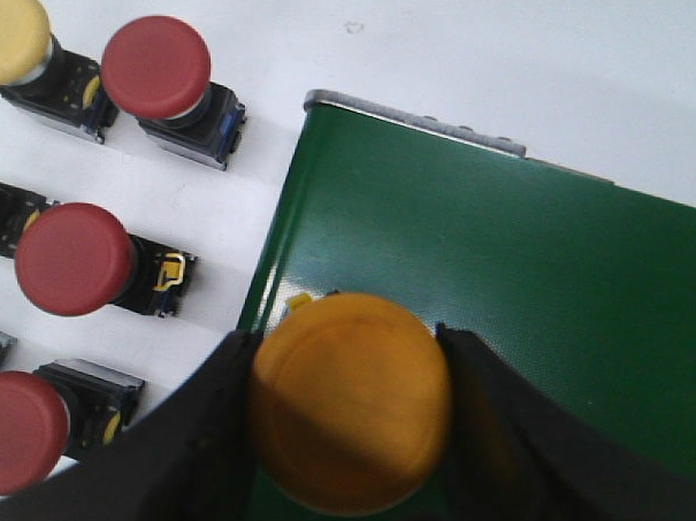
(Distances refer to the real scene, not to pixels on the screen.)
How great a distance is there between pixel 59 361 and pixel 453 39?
233 millimetres

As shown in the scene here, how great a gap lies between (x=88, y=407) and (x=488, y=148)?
17.4 centimetres

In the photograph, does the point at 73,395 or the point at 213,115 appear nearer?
the point at 73,395

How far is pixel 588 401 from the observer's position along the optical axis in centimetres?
18.9

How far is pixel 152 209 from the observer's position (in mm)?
265

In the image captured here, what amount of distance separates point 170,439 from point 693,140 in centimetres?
28.5

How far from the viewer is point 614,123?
0.274m

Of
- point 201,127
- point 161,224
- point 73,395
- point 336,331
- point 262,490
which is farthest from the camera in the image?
point 161,224

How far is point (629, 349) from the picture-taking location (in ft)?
0.628

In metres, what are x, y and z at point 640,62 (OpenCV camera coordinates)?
(0.144, -0.098, 0.278)

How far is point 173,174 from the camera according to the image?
0.875 ft

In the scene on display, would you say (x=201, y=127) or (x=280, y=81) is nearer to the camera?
(x=201, y=127)

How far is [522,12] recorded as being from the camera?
0.280 meters

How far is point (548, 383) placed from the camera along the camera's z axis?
19.0cm

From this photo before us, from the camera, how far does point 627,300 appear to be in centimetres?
19.3

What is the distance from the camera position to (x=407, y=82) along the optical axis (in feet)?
0.902

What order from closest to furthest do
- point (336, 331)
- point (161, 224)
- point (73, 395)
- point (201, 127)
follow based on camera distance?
1. point (336, 331)
2. point (73, 395)
3. point (201, 127)
4. point (161, 224)

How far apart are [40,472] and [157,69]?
0.136m

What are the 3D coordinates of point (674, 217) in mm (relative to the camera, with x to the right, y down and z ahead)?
(113, -15, 196)

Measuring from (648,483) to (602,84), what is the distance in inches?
9.96

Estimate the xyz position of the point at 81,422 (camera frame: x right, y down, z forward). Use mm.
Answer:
(-96, 58, 206)

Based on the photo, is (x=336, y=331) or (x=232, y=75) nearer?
(x=336, y=331)

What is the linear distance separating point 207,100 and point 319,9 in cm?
9.6
